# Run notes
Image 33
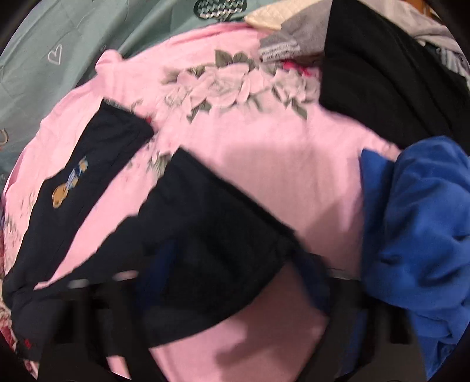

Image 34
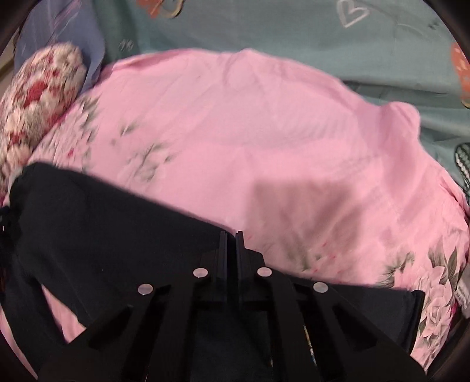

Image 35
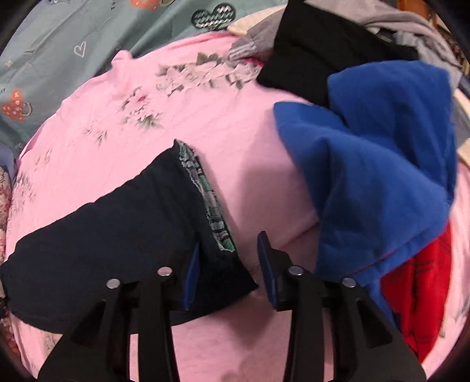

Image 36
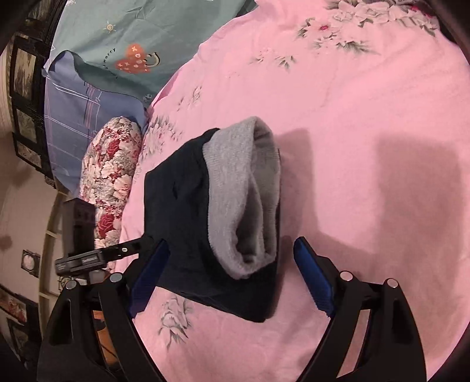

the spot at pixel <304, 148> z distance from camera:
15 cm
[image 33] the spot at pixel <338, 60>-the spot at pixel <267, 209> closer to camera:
The spot at pixel <267, 209>
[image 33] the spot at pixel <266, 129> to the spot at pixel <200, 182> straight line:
8 cm
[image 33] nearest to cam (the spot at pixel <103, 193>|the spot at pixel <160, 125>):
The spot at pixel <103, 193>
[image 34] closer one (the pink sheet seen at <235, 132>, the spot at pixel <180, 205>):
The spot at pixel <180, 205>
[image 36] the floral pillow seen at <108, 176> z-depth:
52 cm
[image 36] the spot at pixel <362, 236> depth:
9 cm
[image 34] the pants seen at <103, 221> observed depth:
13 cm
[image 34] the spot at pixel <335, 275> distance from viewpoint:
11 cm
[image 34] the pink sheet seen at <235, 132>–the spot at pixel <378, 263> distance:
18 cm
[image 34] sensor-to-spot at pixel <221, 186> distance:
15 cm
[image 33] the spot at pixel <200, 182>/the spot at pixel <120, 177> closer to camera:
The spot at pixel <200, 182>
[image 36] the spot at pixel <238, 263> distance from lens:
10 cm
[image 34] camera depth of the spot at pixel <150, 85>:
23 cm
